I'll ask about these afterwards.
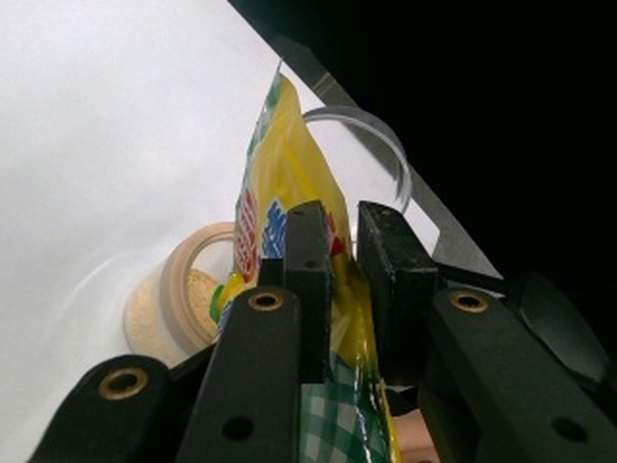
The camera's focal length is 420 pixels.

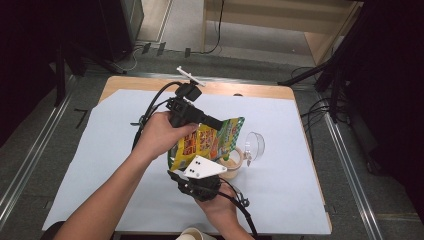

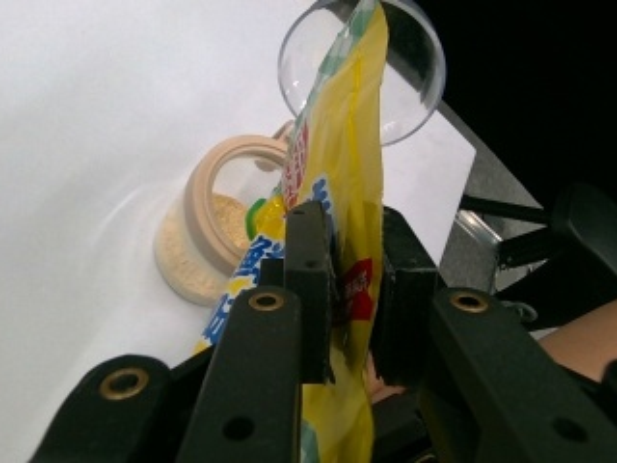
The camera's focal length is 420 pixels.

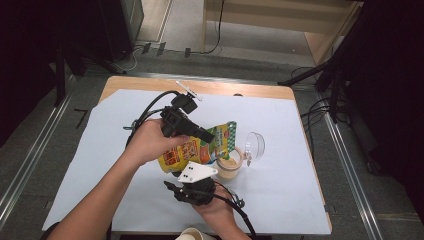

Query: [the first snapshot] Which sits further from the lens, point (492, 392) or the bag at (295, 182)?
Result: the bag at (295, 182)
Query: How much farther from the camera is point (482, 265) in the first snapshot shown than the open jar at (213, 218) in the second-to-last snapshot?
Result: 139 cm
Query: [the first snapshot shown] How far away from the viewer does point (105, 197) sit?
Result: 29 cm
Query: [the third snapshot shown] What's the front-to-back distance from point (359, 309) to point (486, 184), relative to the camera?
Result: 146 cm
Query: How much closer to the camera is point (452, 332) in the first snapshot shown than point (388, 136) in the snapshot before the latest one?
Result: 15 cm
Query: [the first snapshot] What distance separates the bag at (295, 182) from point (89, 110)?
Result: 26 cm
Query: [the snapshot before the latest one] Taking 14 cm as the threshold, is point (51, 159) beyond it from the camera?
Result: yes
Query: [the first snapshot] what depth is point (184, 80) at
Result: 37 cm
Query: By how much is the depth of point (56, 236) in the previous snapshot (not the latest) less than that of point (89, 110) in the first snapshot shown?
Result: 6 cm
